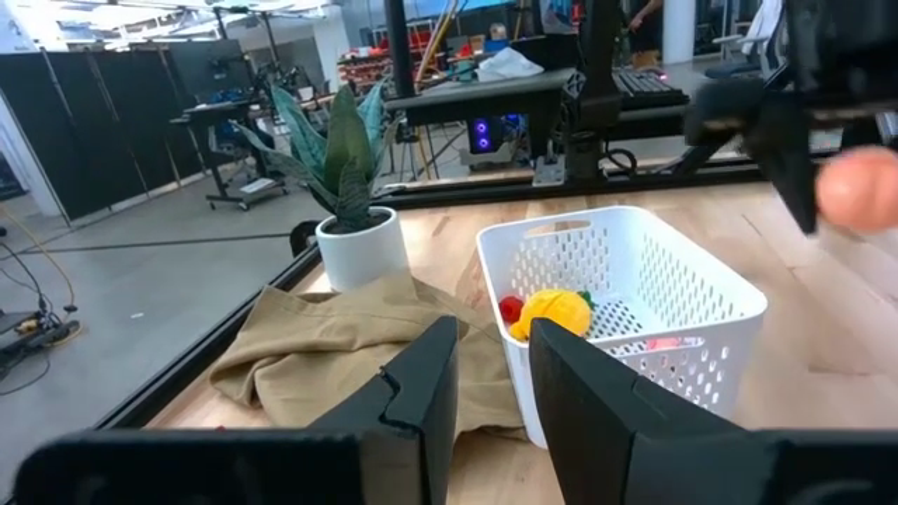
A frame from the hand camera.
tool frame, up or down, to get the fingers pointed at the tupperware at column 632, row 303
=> down
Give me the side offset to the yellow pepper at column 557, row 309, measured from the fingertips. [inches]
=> 2.7 in right
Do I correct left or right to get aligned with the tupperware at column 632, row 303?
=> right
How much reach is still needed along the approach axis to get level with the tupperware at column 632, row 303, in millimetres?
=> about 276 mm
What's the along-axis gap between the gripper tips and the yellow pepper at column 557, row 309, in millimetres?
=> about 211 mm
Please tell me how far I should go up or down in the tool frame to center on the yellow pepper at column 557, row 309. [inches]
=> 3.8 in down
